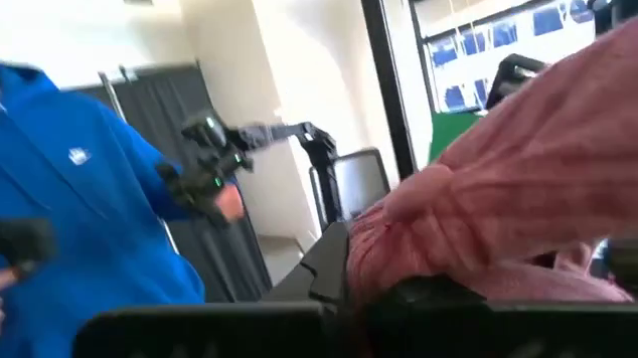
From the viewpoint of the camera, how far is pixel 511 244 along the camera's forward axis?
8.0cm

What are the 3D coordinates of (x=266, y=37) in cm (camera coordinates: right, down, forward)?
(-44.1, -118.1, 271.1)

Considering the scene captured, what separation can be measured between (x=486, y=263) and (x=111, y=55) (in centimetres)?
290.0

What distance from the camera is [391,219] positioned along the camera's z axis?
0.282 ft

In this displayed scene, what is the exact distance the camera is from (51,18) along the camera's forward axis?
2171 millimetres

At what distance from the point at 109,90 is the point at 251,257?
1.460 metres

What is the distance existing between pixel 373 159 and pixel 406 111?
1.397 metres

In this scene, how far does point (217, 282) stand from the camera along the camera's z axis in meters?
2.310

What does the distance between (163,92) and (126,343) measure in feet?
7.992

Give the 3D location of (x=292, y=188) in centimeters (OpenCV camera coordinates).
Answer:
(-27.9, 10.0, 343.7)

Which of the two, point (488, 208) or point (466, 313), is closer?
point (466, 313)

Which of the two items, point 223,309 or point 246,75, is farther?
point 246,75

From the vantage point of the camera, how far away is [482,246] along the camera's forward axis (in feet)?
0.265

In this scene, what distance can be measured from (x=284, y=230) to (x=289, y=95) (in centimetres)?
151.5

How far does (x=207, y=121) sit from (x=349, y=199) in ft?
5.623

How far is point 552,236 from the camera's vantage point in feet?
0.258

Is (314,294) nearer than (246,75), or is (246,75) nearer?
(314,294)

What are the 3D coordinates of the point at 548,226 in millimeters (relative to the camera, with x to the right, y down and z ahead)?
(57, 12, 79)

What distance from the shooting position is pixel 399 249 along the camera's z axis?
0.079 meters

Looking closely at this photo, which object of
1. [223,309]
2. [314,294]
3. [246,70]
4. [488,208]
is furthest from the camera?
[246,70]

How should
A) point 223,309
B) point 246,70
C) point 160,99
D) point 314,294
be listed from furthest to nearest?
point 246,70, point 160,99, point 314,294, point 223,309

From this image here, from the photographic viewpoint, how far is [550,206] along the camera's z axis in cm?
7.8

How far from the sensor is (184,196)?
493 mm
